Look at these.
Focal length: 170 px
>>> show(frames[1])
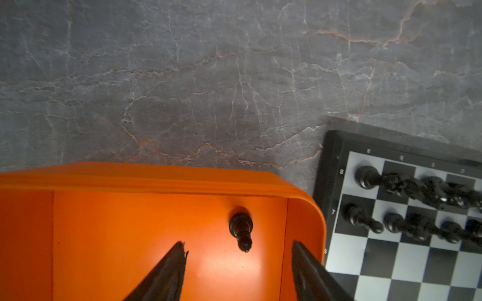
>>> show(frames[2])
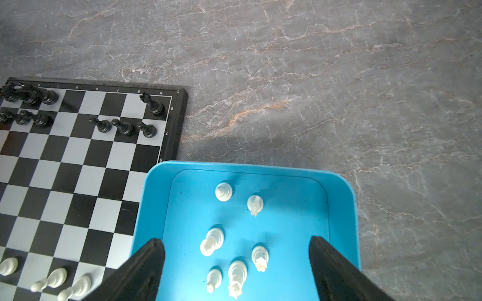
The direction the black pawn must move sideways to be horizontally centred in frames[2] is right.
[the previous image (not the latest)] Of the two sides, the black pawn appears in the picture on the right.
